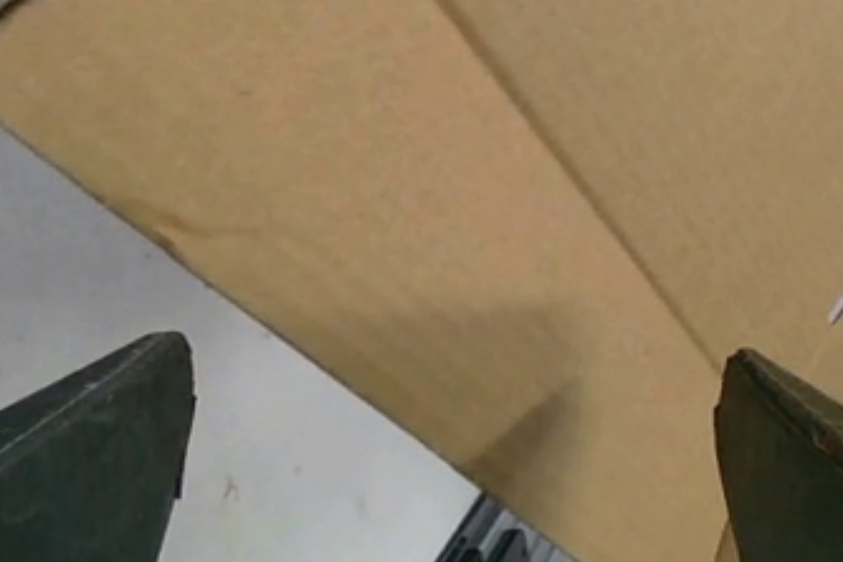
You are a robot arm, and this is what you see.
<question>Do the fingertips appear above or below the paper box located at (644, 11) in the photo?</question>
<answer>Below.</answer>
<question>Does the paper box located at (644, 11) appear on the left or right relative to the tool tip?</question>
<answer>Right.</answer>
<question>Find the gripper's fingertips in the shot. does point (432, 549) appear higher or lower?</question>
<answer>Lower.</answer>
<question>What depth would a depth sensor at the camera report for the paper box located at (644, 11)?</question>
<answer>144 mm.</answer>
